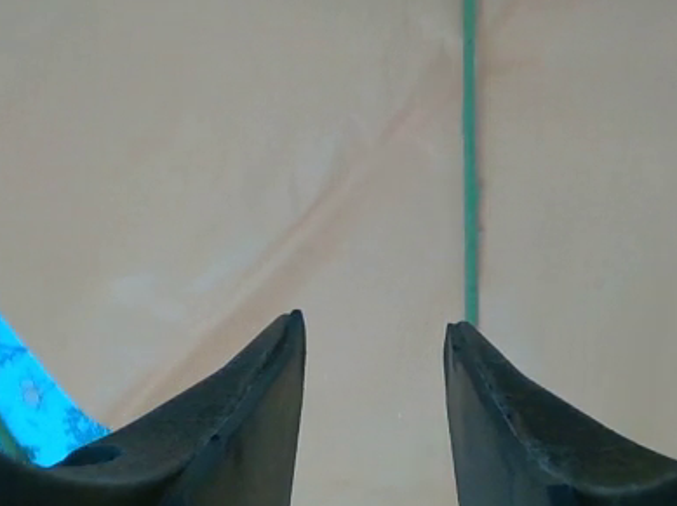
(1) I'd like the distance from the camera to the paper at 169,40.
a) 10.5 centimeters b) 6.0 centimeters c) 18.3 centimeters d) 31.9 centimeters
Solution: d)
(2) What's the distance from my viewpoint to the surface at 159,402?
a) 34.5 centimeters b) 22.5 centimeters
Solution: a)
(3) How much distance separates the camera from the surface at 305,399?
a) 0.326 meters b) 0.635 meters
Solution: a)
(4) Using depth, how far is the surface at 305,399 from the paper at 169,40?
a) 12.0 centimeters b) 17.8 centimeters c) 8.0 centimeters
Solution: b)
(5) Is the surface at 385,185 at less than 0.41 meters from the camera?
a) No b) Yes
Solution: b)
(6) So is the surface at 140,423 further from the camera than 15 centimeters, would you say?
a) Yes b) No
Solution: b)
